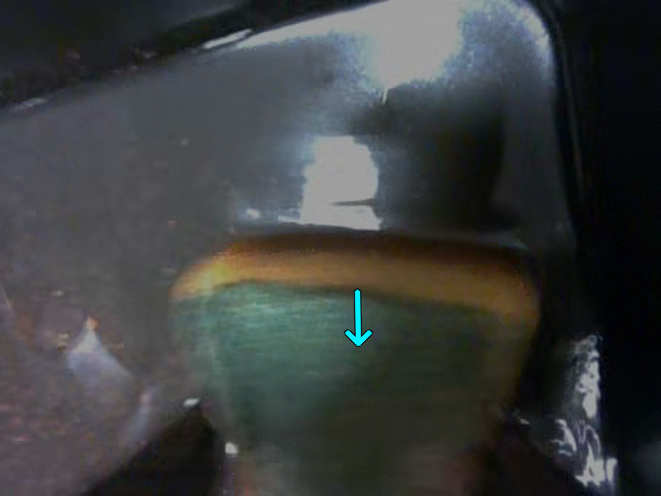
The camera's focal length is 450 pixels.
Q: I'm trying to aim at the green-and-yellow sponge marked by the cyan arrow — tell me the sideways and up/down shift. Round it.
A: 0 inches right; 1 inch up
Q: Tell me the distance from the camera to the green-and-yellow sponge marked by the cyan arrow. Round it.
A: Roughly 3 inches
